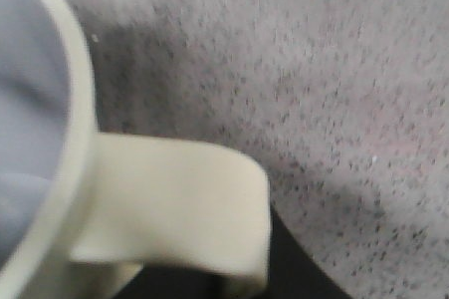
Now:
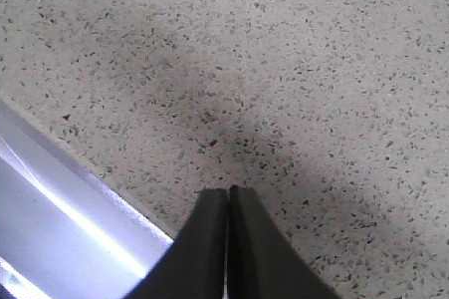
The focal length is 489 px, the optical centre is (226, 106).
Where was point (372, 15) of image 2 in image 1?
out of view
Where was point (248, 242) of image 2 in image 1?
on the gripper
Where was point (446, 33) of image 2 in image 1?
out of view
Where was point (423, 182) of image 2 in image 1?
out of view
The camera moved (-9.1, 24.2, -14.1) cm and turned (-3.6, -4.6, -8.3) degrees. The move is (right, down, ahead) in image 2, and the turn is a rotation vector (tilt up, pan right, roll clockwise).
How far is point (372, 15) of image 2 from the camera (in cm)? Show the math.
Same point in image 1: out of view, so can't triangulate
Depth ≈ 26.6 cm
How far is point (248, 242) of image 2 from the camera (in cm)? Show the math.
Same point in image 1: it moves with the camera, so can't triangulate
Depth ≈ 8.7 cm
